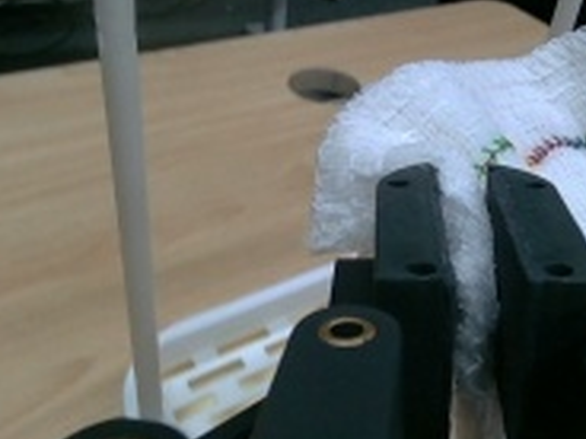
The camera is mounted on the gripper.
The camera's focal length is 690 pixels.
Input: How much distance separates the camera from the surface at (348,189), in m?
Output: 0.100 meters.
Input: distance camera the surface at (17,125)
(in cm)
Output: 40.7 centimeters.
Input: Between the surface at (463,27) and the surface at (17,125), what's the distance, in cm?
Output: 35.7 centimeters.
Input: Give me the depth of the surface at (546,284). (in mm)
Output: 72 millimeters.
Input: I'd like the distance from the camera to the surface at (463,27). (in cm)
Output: 57.1 centimeters.
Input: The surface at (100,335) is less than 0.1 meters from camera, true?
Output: No.
